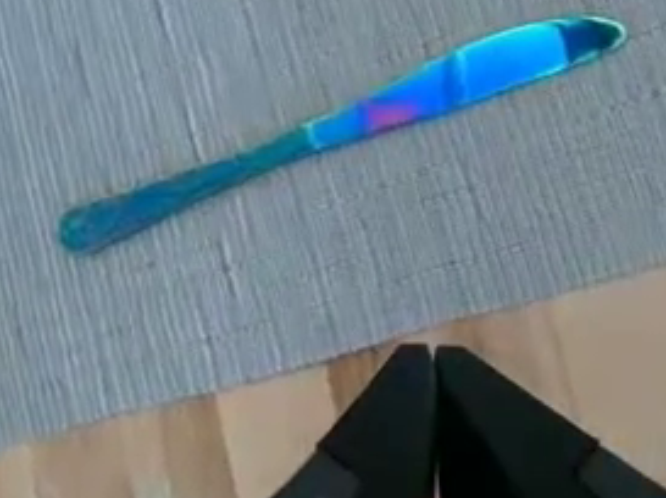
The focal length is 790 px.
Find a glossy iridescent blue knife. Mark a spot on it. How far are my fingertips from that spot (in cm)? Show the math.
Where the fingertips would meet: pixel (442, 384), depth ≈ 10.9 cm
Glossy iridescent blue knife: pixel (528, 52), depth ≈ 27.5 cm
Ahead = object depth - fingertip depth = 27.5 - 10.9 = 16.6 cm
Right of the fingertips ≈ 4.6 cm
Down from the fingertips ≈ -8.7 cm
Total distance = sqrt(ahead^2 + right^2 + down^2) = sqrt(16.6^2 + 4.6^2 + (-8.7)^2) = 19.3 cm
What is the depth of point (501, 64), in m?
0.277
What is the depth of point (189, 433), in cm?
30.2
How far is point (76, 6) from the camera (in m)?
0.328
